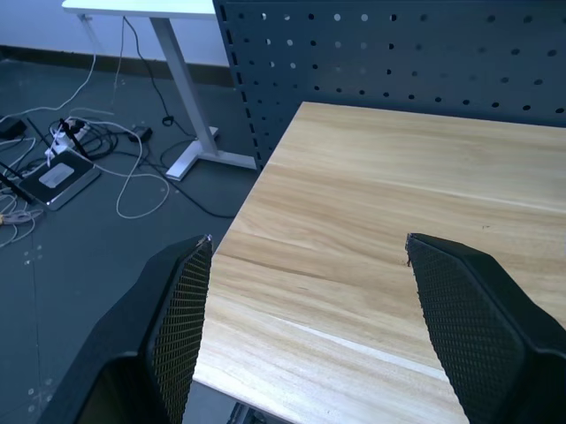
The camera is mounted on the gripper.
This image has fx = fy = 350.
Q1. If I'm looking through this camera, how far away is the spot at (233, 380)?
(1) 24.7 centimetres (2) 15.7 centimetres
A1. 1

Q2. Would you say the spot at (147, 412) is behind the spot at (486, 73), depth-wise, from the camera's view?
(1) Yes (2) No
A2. 2

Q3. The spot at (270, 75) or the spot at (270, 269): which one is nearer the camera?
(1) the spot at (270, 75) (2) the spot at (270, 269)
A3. 2

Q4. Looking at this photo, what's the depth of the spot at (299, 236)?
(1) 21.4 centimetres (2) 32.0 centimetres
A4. 2

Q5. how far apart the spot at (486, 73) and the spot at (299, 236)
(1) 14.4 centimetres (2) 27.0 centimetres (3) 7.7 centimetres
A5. 2

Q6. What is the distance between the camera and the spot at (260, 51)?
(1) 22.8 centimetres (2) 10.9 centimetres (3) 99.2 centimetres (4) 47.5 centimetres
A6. 4

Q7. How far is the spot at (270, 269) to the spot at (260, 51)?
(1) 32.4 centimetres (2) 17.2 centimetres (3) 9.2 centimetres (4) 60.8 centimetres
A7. 1

